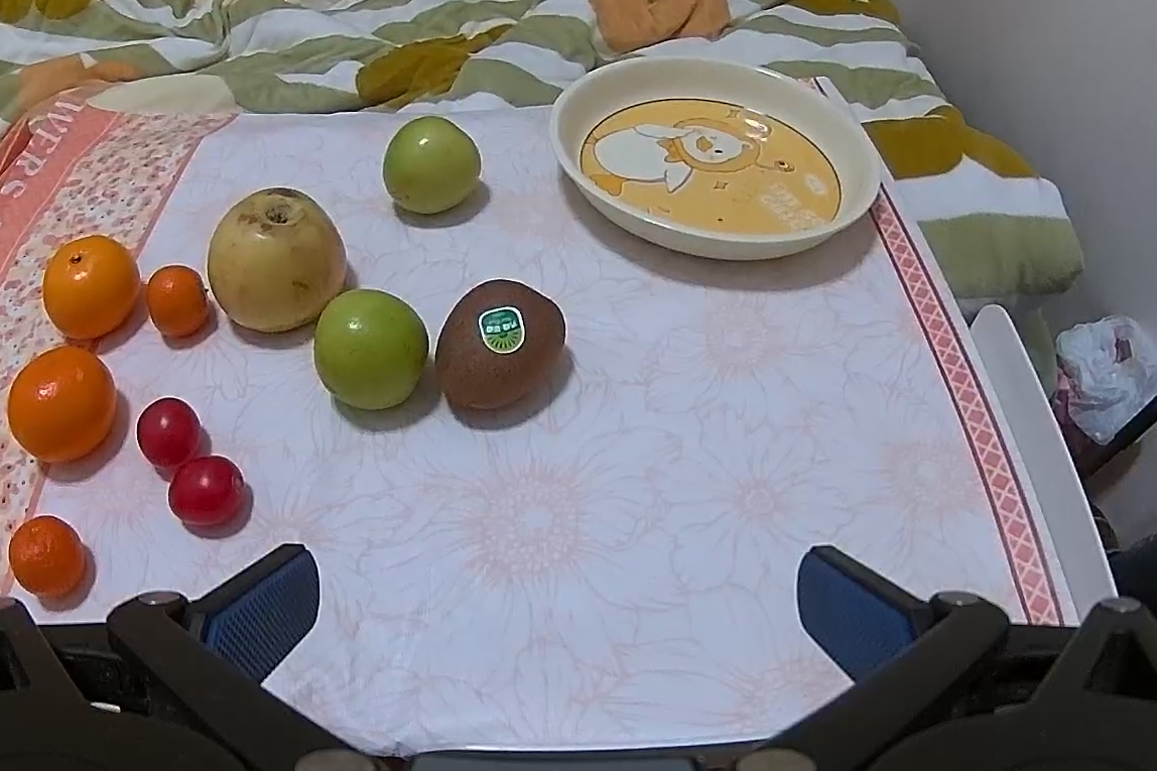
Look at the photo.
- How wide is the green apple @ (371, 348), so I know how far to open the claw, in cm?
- approx. 4.9 cm
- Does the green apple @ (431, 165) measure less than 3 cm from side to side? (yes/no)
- no
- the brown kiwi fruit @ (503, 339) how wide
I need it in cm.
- approx. 5.0 cm
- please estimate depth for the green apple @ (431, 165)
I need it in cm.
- approx. 39.8 cm
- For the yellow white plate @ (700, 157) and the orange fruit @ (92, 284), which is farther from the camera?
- the yellow white plate
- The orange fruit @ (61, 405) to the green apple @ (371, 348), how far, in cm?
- approx. 15.4 cm
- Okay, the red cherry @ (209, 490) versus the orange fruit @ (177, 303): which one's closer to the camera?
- the red cherry
